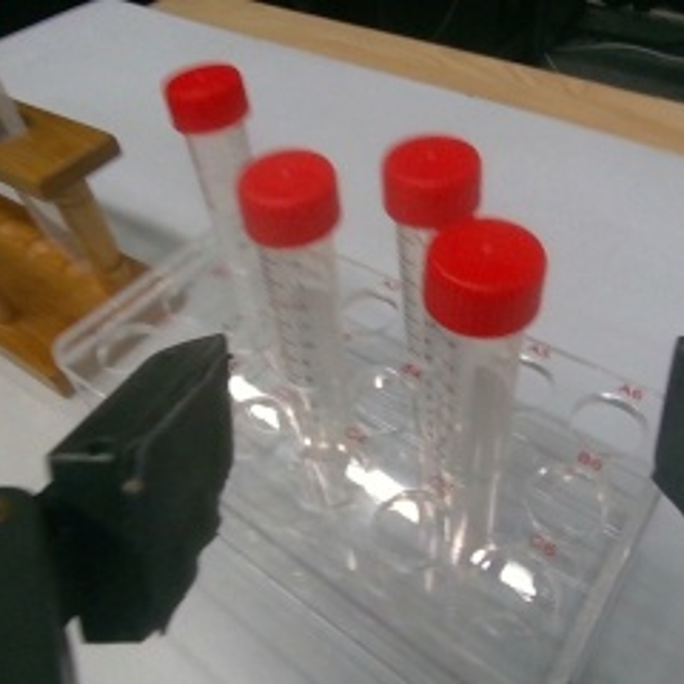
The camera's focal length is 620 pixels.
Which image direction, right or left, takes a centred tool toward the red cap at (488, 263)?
right

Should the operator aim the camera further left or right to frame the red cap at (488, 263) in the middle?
right

